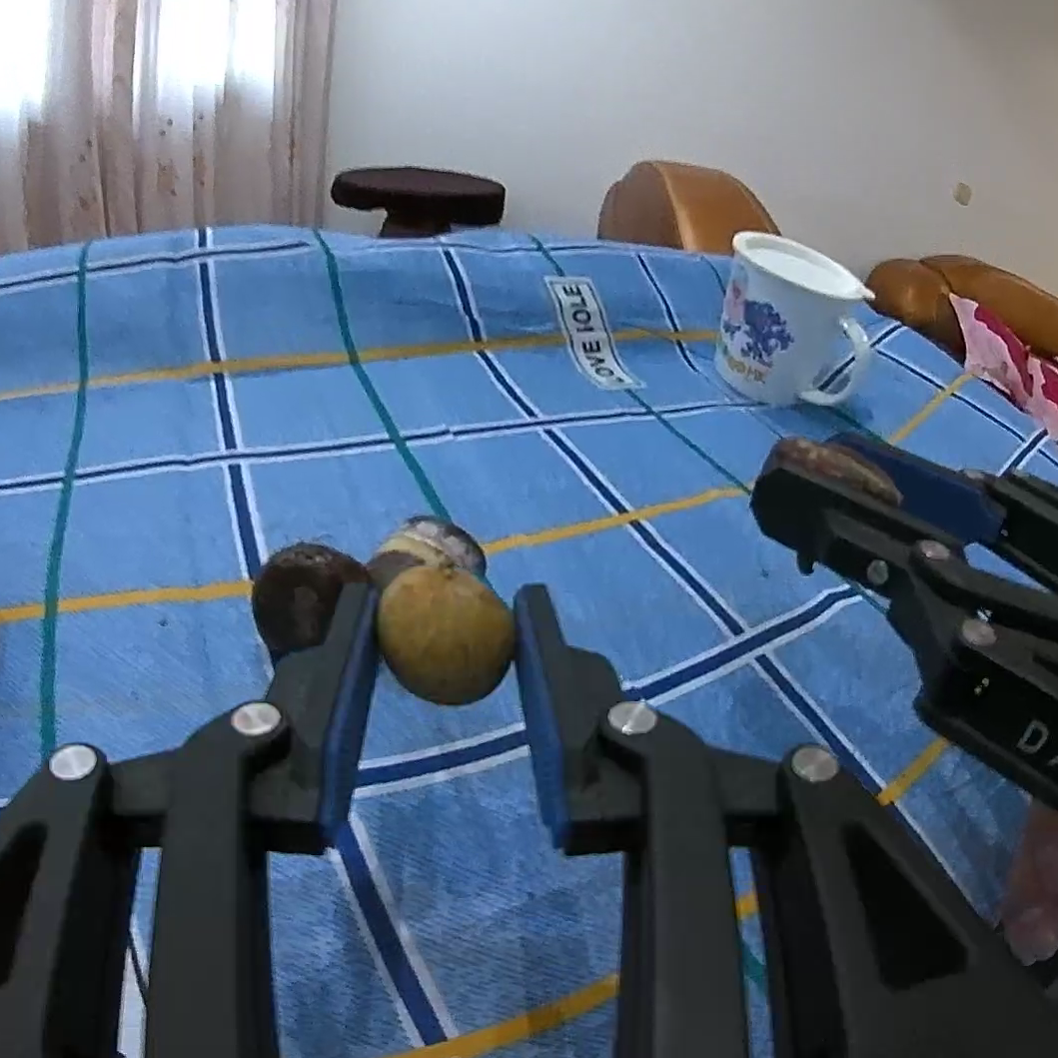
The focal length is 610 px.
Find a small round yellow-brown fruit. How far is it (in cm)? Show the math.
Position in the image: (443, 624)
Endpoints: (445, 563), (445, 703)
Span in the image = 703 - 563 = 140 px
True span ≈ 2.7 cm
Depth = focal length · true span / span in the image = 610 · 2.7 / 140 = 11.8 cm
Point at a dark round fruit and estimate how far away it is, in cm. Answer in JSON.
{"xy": [299, 584], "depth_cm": 16.8}
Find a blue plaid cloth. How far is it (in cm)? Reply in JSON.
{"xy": [115, 422], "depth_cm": 27.3}
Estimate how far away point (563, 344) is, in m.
0.384
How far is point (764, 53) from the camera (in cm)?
181.5
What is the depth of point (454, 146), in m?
2.258
